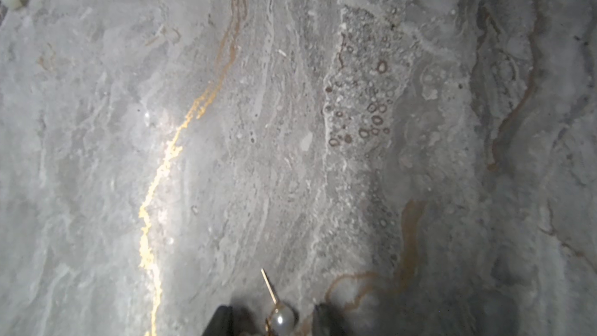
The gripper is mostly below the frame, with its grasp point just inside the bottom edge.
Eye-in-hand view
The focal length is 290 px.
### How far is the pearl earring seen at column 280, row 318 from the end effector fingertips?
3 millimetres.

